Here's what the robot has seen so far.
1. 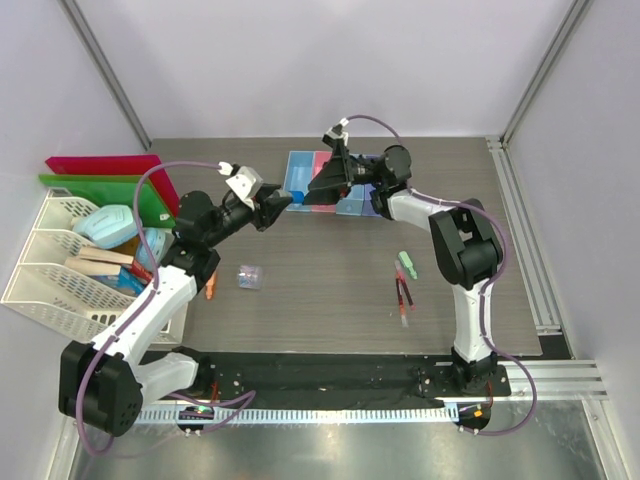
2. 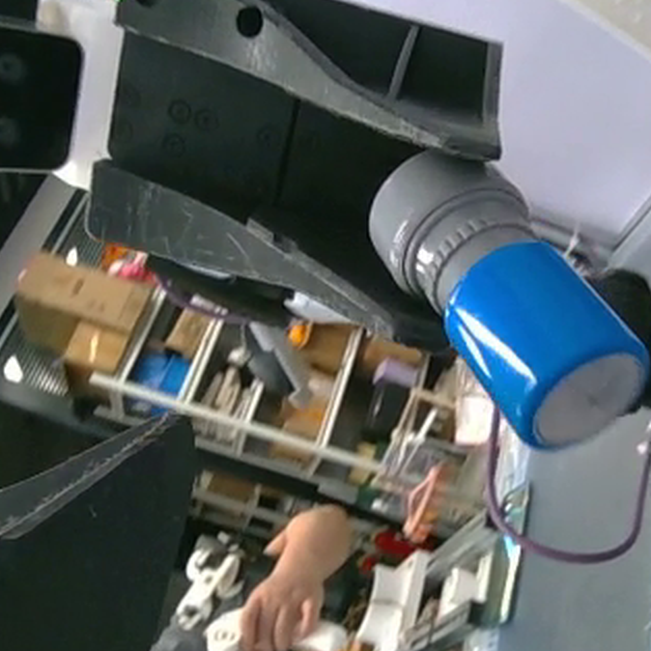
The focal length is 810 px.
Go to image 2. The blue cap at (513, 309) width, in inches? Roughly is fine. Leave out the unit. 1
